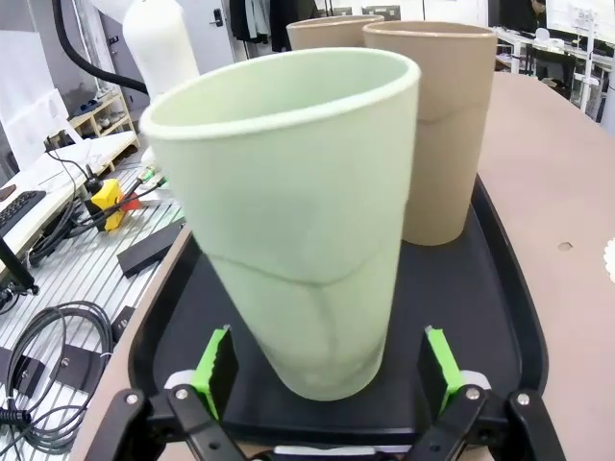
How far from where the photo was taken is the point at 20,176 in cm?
90.7

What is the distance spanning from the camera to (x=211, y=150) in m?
0.07

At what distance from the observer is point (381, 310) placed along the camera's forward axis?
0.14 metres

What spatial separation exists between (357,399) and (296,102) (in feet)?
0.51

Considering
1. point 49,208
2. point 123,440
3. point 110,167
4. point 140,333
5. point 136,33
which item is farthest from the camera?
point 110,167

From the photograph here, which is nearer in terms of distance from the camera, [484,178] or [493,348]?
[493,348]

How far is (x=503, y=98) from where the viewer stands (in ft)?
1.66

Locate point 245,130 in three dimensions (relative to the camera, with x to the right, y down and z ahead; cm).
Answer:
(-1.3, -2.3, 6.8)

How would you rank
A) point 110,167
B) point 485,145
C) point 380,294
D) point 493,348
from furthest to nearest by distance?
1. point 110,167
2. point 485,145
3. point 493,348
4. point 380,294

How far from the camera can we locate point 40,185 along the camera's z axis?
75.8 cm

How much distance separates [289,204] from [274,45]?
4076mm

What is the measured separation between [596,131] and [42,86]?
1.43 m

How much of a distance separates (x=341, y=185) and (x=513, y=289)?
18.5 centimetres

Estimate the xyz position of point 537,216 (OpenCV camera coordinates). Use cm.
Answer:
(21.1, -2.3, 26.9)

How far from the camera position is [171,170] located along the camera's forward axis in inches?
3.28

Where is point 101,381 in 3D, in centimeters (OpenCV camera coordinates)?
(-15.0, 10.1, 20.2)

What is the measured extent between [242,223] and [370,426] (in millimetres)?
137

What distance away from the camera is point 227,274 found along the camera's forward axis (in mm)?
111

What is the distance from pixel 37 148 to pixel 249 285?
0.87m

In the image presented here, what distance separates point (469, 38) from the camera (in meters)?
0.15

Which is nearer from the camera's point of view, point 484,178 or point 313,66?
point 313,66

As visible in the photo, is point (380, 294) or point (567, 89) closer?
point (380, 294)

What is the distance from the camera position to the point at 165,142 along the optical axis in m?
0.07
